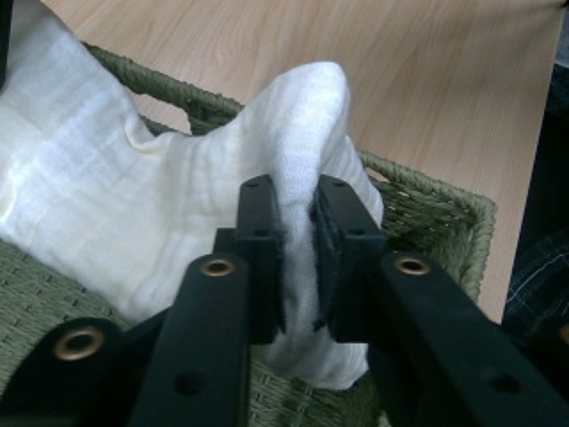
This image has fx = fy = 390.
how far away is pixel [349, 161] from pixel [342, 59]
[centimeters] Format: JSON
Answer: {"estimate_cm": 24.1}
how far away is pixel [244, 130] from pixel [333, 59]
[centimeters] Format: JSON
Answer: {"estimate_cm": 24.4}
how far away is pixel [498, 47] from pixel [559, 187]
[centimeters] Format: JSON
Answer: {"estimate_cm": 14.5}
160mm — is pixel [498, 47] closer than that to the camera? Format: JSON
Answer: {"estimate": false}
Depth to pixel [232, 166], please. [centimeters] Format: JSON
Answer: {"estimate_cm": 13.7}
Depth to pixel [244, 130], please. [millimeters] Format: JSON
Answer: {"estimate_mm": 139}
